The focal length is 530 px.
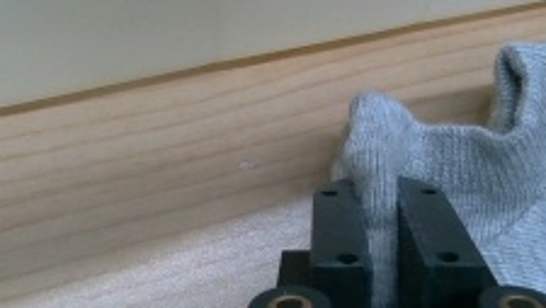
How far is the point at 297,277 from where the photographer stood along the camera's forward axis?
0.084 m

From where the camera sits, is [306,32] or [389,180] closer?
[389,180]

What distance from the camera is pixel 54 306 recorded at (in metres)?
0.102

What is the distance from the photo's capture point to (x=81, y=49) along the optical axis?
0.370 ft

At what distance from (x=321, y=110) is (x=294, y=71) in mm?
13

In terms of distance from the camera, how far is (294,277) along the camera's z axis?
3.30 inches

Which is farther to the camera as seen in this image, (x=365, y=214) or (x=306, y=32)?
(x=306, y=32)

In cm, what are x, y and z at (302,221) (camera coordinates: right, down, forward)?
(0.7, 1.5, 11.5)

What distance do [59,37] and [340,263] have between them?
0.071m

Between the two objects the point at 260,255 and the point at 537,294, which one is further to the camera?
the point at 260,255

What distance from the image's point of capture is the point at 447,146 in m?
0.101

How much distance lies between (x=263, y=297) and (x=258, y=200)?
0.049 metres

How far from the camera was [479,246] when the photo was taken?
0.318ft

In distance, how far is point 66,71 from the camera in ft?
0.381

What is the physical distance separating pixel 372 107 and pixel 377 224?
0.072ft

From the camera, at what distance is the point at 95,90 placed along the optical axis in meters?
0.129

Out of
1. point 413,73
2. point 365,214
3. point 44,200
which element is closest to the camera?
point 365,214

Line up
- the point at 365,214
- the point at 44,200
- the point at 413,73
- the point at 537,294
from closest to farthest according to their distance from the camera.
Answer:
the point at 537,294
the point at 365,214
the point at 44,200
the point at 413,73

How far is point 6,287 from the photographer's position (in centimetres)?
10.3

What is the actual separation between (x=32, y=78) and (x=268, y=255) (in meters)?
0.061

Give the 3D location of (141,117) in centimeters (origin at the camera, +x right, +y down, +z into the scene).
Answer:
(-3.0, -0.8, 12.6)

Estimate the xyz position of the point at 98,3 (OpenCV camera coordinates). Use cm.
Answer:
(-3.2, -2.8, 10.3)
